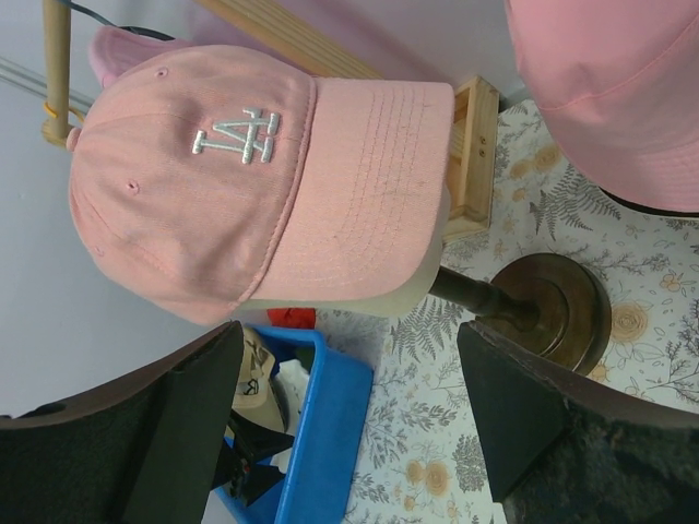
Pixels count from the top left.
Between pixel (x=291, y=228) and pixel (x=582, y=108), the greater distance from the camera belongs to pixel (x=582, y=108).
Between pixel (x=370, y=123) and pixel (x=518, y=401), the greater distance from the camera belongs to pixel (x=370, y=123).
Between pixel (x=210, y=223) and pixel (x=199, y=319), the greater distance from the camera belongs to pixel (x=199, y=319).
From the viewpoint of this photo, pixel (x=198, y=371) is 4 inches away.
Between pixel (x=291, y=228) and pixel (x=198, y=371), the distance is 5 inches.
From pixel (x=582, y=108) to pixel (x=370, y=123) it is 6 inches.
